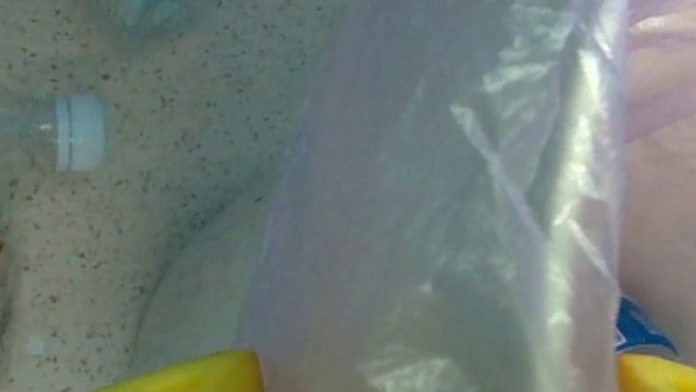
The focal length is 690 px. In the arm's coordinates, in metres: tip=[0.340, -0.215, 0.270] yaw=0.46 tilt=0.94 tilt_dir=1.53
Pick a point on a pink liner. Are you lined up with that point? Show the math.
Pink liner: pixel (459, 159)
Spot straight below the gripper: (112, 368)
Error right in the picture ≈ -0.017 m (measured in the arm's xy plane; from this camera angle, the point appears right of the landing spot)
Error up in the picture ≈ 0.023 m
Picture right, in the arm's axes = (cos(yaw), sin(yaw)) = (cos(0.46), sin(0.46)) = (0.896, 0.444)
Picture up, in the arm's axes = (-sin(yaw), cos(yaw)) = (-0.444, 0.896)
Move = error right × picture right + error up × picture up = -0.017 × (0.896, 0.444) + 0.023 × (-0.444, 0.896) = (-0.025, 0.013) m
Target = tip + move = (0.340, -0.215) + (-0.025, 0.013) = (0.315, -0.202) m
Length of the move = √((-0.025)² + 0.013²) = 0.028 m
Lined up (within 0.02 m)? 0.028 ≥ 0.02, so no
